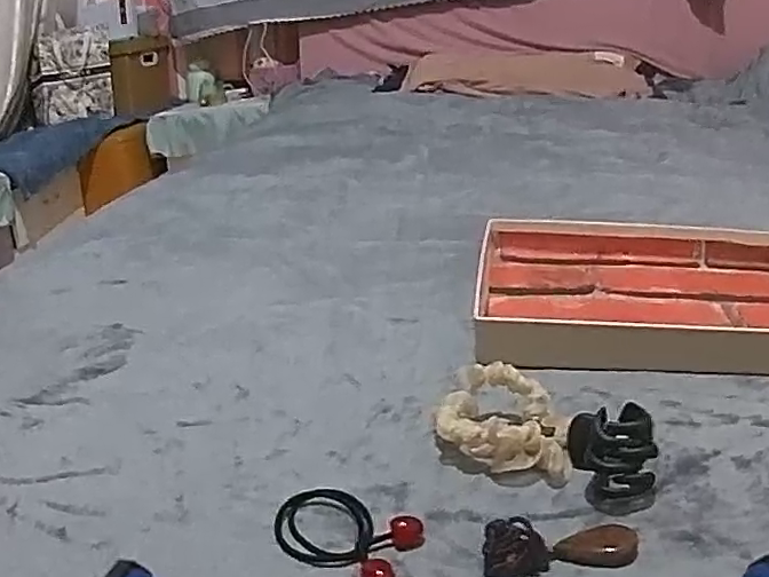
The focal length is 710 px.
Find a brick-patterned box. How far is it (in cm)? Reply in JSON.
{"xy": [629, 298], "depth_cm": 58.1}
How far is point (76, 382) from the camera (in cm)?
46.5
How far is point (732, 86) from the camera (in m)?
1.75
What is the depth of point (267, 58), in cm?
208.9
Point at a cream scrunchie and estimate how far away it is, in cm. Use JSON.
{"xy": [522, 436], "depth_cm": 36.7}
